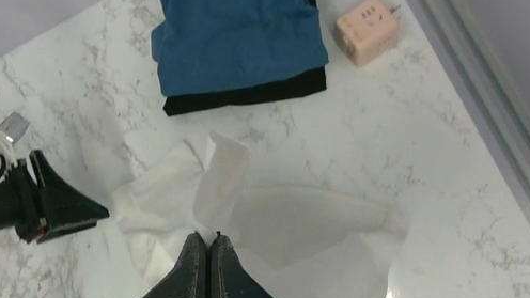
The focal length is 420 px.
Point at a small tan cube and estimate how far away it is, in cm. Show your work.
Pixel: (364, 33)
Edge pixels: (352, 10), (382, 53)
Span in the image = √((382 − 352)² + (53 − 10)²) = 52 px
True span ≈ 6.8 cm
Distance from the camera = focal length × true span ÷ span in the image = 420 × 6.8 ÷ 52 = 54.9 cm
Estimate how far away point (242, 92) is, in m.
0.569
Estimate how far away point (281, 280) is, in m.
0.515
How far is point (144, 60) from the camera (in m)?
0.653
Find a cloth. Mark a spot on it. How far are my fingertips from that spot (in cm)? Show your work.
Where the fingertips would meet: pixel (209, 243), depth ≈ 14.9 cm
Cloth: pixel (239, 29), depth ≈ 53.6 cm
Forward = object depth − fingertip depth = 53.6 − 14.9 = 38.7 cm
Right of the fingertips ≈ 3.4 cm
Down from the fingertips ≈ -22.1 cm
Total distance = √(forward² + right² + down²) = √(38.7² + 3.4² + (-22.1)²) = 44.7 cm
